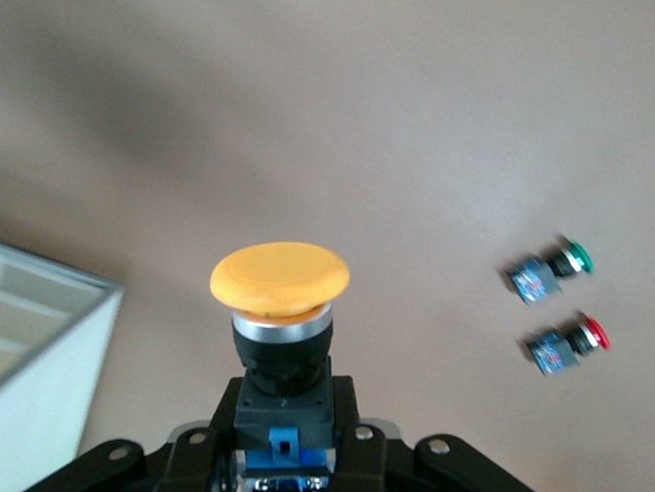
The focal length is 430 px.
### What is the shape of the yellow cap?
The yellow cap is round and domed, like a mushroom.

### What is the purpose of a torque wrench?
A torque wrench is used to tighten a fastener to a specified torque.

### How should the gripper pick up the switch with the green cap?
It should grasp the switch gently by its solid body and avoid pressing the cap.

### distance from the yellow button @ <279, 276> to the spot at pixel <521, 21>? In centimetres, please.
42.7 cm.

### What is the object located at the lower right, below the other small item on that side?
A red push button switch

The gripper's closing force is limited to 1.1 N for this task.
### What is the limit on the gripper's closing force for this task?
1.1 N

